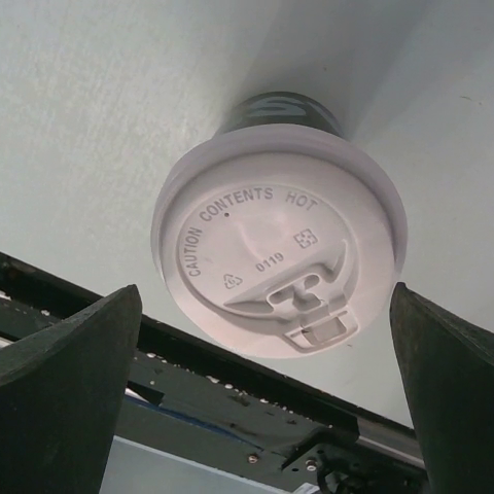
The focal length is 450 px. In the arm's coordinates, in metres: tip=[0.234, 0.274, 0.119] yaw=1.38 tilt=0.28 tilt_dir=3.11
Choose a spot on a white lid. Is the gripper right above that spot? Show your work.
White lid: at (281, 220)
Spot straight below the gripper: (264, 285)
Offset right in the picture: about 0.005 m
Offset up in the picture: about 0.025 m
Picture right, in the arm's axes = (cos(yaw), sin(yaw)) = (cos(1.38), sin(1.38)) = (0.190, 0.982)
Picture up, in the arm's axes = (-sin(yaw), cos(yaw)) = (-0.982, 0.190)
Move = offset right * picture right + offset up * picture up = 0.005 * (0.190, 0.982) + 0.025 * (-0.982, 0.190) = (-0.024, 0.010) m
Target = tip + move = (0.234, 0.274) + (-0.024, 0.010) = (0.210, 0.284) m
Distance to move = sqrt((-0.024)^2 + 0.010^2) = 0.026 m
Lined up (within 0.02 m)? 0.026 >= 0.02, so no
